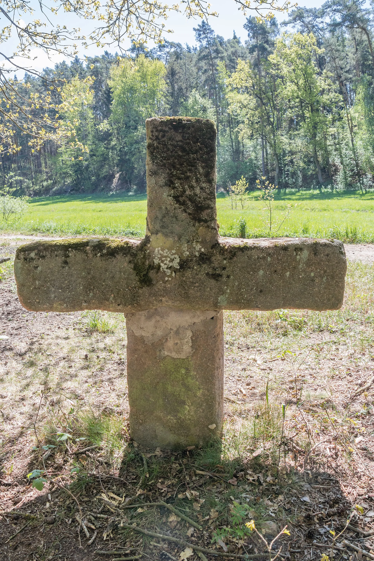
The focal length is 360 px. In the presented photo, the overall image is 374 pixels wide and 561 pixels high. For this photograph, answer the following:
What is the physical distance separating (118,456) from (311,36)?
4178 centimetres

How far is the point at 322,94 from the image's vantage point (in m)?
40.3

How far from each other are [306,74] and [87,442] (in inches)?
1630

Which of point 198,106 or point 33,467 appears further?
point 198,106

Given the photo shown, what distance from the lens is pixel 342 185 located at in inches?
1441

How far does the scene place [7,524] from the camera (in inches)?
88.6

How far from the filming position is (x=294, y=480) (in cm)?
244

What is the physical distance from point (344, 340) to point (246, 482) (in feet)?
9.27

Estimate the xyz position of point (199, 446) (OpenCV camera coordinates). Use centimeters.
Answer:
(9, 129, 283)

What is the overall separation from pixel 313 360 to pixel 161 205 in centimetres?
278

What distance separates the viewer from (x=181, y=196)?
252cm

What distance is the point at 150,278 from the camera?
255 cm

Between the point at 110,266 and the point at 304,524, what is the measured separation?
199 centimetres

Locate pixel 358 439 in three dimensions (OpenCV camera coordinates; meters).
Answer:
(1.30, 1.21, 2.78)

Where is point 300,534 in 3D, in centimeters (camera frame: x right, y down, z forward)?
(64, 143, 206)

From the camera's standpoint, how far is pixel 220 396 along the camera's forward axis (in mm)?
2914

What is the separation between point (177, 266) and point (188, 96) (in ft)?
182

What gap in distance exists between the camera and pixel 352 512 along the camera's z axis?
2168 millimetres

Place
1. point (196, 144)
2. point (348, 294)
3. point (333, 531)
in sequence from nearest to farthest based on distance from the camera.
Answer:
point (333, 531)
point (196, 144)
point (348, 294)

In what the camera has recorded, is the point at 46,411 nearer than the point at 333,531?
No

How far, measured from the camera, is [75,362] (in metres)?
4.53

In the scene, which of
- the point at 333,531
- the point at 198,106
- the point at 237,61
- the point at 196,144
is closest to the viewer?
the point at 333,531

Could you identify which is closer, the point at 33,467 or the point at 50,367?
the point at 33,467
